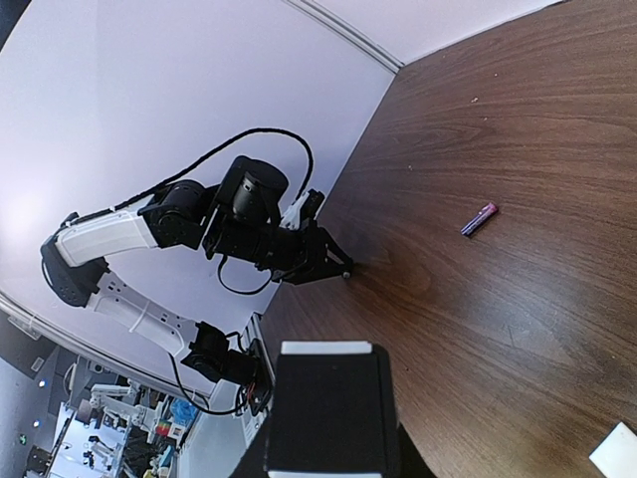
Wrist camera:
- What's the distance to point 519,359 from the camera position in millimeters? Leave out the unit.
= 210
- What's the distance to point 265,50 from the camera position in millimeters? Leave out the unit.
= 701
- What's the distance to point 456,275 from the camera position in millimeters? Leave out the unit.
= 311
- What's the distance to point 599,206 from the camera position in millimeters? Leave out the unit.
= 198
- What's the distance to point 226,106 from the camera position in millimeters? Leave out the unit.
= 699
